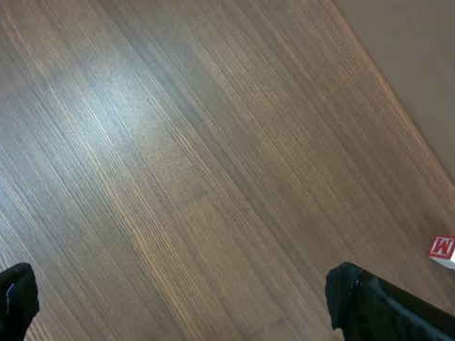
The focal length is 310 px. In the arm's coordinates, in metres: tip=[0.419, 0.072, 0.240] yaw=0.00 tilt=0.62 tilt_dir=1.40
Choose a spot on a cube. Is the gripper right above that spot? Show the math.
Cube: at (453, 251)
Where the gripper would land: (157, 235)
Offset right in the image: about 0.337 m
Offset up in the image: about -0.015 m
Image right, in the arm's axes = (cos(yaw), sin(yaw)) = (cos(0.00), sin(0.00)) = (1.000, 0.000)
Image up, in the arm's axes = (-sin(yaw), cos(yaw)) = (0.000, 1.000)
Move = offset right * image right + offset up * image up = 0.337 * (1.000, 0.000) + (-0.015) * (0.000, 1.000) = (0.337, -0.015) m
Goal = tip + move = (0.419, 0.072) + (0.337, -0.015) = (0.756, 0.057) m
Length of the move = sqrt(0.337^2 + (-0.015)^2) = 0.337 m
Lined up (within 0.02 m)? 0.337 >= 0.02, so no
